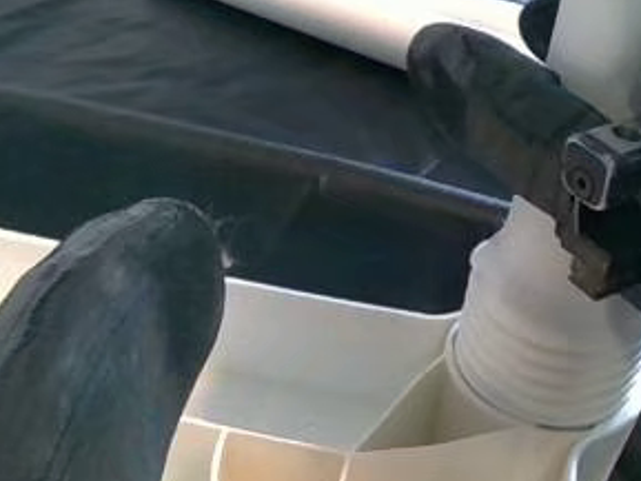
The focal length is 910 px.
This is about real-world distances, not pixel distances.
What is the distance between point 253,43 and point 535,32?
25.3 centimetres

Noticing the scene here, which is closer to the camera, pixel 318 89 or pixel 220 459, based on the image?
pixel 220 459

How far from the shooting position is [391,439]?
0.230m

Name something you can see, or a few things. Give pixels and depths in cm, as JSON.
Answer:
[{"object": "socket", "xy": [602, 459], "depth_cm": 23.2}]

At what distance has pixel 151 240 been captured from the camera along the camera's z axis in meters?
0.089

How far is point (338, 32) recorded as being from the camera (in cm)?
44.8

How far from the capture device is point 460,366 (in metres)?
0.236

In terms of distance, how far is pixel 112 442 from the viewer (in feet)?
0.239

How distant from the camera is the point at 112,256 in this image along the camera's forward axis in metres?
0.083

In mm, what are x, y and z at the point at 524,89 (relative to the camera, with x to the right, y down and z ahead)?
(44, -32, 186)

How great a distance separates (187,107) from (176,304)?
30.5 cm

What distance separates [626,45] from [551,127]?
0.024 m

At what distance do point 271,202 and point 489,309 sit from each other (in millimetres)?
114

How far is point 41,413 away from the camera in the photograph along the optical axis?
66mm

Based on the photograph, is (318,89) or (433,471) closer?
(433,471)

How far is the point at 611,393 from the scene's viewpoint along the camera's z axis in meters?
0.224

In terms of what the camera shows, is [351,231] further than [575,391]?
Yes

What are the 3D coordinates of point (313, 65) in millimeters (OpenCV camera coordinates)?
(-2, -86, 440)
